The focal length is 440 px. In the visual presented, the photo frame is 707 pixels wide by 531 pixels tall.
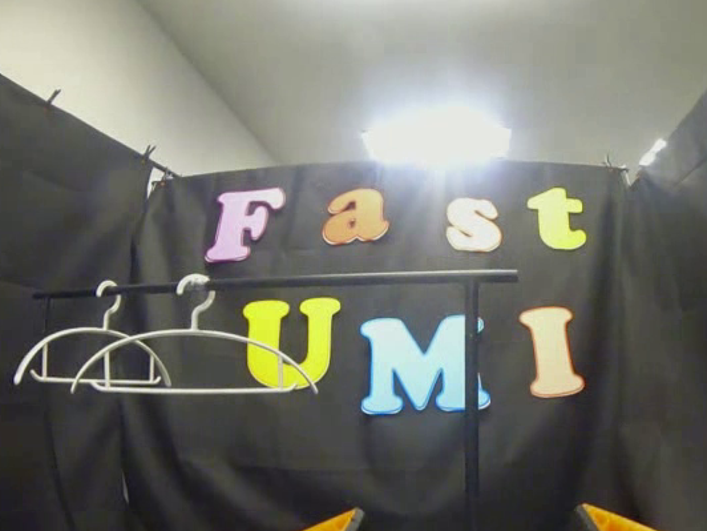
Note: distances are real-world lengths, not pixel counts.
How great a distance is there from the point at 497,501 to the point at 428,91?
287.1cm

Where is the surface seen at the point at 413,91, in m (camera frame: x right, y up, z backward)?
(0.353, 1.441, -2.839)

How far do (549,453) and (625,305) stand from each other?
1.768ft

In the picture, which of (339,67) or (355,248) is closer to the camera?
(355,248)

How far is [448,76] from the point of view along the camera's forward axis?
264.3cm

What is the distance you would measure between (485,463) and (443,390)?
256mm

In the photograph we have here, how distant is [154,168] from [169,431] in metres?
1.206

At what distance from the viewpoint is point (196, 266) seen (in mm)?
1444

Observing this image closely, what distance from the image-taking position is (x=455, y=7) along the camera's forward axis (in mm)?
2022

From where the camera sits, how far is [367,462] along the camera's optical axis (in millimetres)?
1005

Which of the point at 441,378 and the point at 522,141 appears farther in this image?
the point at 522,141

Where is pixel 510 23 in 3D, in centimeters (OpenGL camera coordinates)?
(79.9, 171.4, -207.1)

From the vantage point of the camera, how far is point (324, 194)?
1.501 meters

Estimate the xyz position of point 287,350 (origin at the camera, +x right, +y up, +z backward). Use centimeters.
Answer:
(-20.4, -27.9, -124.0)

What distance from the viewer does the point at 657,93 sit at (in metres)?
2.284

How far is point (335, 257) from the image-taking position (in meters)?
1.375

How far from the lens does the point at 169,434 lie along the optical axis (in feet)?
3.681

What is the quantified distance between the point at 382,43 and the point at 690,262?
236.6cm

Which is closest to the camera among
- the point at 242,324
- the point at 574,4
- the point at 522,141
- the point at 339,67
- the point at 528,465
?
the point at 528,465

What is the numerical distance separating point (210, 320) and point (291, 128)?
247.8 centimetres

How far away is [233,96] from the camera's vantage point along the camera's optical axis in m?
2.935

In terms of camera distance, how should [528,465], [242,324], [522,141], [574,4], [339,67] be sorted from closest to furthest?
1. [528,465]
2. [242,324]
3. [574,4]
4. [339,67]
5. [522,141]

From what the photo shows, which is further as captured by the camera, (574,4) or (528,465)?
(574,4)
